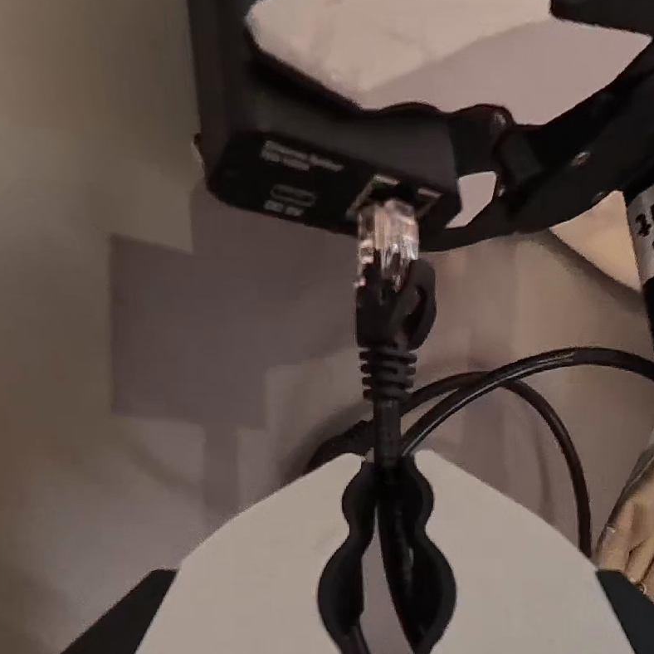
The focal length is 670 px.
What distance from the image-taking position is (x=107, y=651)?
0.076 meters

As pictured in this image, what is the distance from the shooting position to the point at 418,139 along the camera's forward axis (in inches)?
5.87

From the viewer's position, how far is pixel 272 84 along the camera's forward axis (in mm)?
136

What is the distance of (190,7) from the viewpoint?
15.1 cm

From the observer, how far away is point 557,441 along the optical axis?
1.062 ft
